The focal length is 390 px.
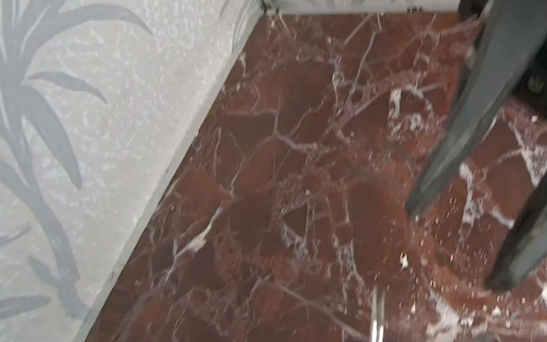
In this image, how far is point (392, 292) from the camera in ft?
1.440

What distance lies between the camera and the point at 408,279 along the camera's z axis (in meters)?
0.437

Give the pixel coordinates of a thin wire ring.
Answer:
(378, 321)

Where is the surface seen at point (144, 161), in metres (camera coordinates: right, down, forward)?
(-0.190, -0.018, 0.697)

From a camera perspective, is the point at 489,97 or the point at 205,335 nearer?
the point at 489,97

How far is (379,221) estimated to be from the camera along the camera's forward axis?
486 mm

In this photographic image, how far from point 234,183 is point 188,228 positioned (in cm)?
8.5

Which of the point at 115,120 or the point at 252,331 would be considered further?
the point at 115,120

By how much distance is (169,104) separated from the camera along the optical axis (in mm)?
721

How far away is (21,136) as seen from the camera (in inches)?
22.15

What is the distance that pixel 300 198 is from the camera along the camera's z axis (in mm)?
558

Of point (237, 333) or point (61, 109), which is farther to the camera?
point (61, 109)

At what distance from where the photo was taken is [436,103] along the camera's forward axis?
525mm

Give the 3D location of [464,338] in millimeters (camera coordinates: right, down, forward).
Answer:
(196, 162, 383)

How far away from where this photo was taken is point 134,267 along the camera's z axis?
2.077ft

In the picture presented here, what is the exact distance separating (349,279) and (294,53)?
0.399 m

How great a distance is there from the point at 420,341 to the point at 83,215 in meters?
0.477

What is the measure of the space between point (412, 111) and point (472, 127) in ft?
1.579
